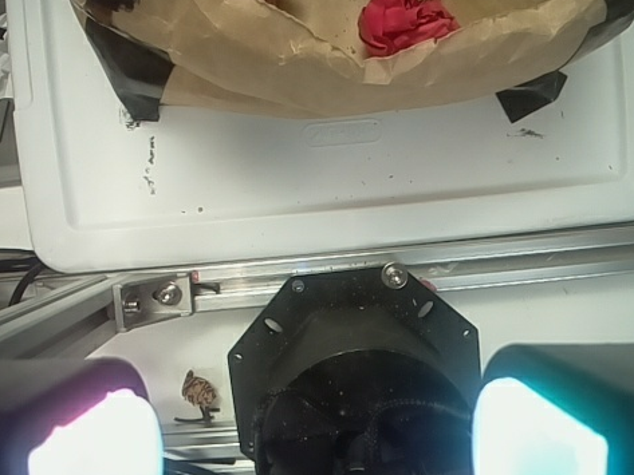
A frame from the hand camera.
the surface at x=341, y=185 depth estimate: 26.7 cm
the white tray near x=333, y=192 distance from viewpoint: 26.7 cm
